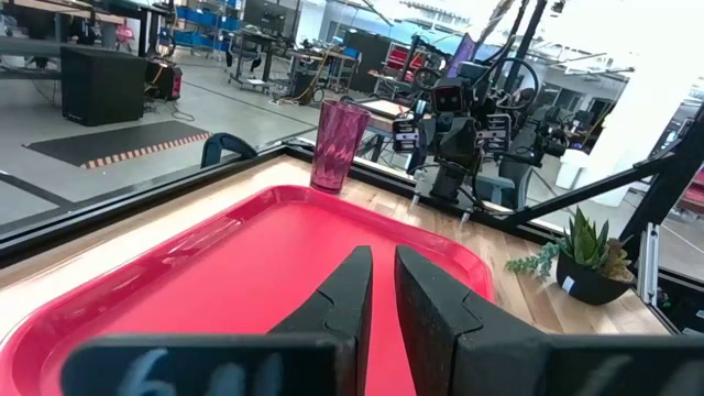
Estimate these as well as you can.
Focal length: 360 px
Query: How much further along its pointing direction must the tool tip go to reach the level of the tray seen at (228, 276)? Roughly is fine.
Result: approx. 22 cm
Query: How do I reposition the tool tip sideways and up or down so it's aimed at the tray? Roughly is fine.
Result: 14 cm to the left, 14 cm down
